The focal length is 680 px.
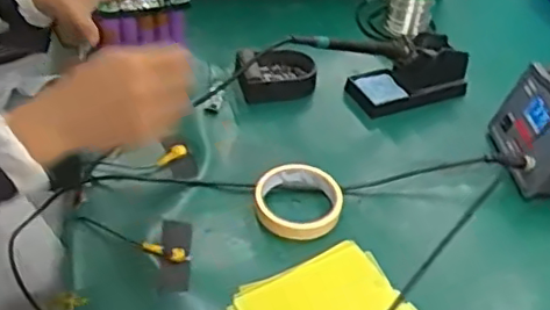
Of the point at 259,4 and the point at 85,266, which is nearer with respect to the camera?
the point at 85,266

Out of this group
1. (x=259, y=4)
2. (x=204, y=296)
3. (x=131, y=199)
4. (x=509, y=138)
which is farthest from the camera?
(x=259, y=4)

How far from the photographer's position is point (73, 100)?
0.541m

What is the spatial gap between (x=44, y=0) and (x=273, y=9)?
1.084 ft

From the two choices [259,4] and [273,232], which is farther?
[259,4]

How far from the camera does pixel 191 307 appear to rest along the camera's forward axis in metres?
0.611

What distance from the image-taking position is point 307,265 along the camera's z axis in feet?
2.132

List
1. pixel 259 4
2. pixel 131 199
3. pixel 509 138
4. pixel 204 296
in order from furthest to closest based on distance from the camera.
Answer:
pixel 259 4 → pixel 509 138 → pixel 131 199 → pixel 204 296

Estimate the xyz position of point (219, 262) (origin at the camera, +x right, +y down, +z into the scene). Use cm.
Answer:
(-5.3, 10.3, 64.4)

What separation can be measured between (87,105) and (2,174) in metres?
0.088

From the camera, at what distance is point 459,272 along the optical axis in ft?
2.487

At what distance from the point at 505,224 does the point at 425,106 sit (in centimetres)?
19.0

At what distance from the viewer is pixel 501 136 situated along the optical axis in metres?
0.811

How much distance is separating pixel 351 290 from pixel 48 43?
1.832 feet

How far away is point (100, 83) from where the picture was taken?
53.9cm

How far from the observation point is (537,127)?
0.773m

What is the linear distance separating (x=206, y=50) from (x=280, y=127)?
5.84 inches

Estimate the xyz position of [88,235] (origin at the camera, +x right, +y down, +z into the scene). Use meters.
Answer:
(-0.180, 0.078, 0.654)

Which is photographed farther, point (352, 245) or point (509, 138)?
point (509, 138)

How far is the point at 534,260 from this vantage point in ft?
2.431

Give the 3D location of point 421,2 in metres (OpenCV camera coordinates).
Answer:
(0.209, -0.218, 0.972)

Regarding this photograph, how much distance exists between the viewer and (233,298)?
0.614 meters

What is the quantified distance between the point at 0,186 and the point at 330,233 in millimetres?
312
